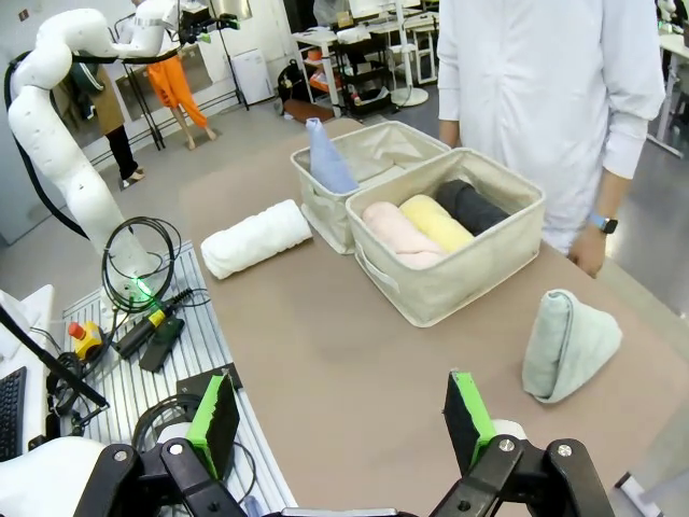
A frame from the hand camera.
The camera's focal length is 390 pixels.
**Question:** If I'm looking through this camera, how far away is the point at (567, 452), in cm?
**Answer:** Looks like 8.7 cm.

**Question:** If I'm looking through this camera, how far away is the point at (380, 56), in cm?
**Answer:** Looks like 305.2 cm.

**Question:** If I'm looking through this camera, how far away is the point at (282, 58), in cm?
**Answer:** Looks like 397.5 cm.

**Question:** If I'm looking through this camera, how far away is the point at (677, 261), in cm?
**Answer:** Looks like 157.7 cm.

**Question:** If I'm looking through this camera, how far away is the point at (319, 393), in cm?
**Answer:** Looks like 55.2 cm.

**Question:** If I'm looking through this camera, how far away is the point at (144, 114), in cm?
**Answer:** Looks like 347.8 cm.

